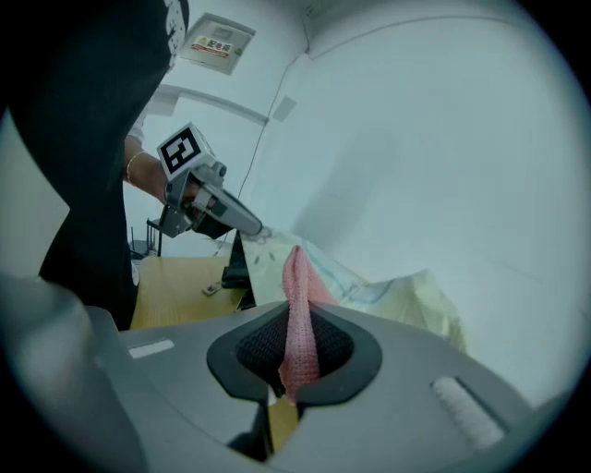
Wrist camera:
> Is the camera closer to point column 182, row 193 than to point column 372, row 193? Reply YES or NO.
YES
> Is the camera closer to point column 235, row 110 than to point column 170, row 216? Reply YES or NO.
NO
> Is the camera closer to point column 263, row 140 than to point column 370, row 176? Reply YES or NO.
NO
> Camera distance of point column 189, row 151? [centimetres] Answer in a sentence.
The distance between the camera and point column 189, row 151 comes out to 13.7 cm.
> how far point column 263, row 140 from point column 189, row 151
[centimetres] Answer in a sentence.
The distance from point column 263, row 140 to point column 189, row 151 is 100.1 cm.
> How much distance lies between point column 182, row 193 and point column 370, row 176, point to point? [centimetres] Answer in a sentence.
Point column 370, row 176 lies at a distance from point column 182, row 193 of about 54.2 cm.
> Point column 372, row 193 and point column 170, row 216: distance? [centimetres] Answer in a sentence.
Point column 170, row 216 lies at a distance from point column 372, row 193 of about 55.3 cm.
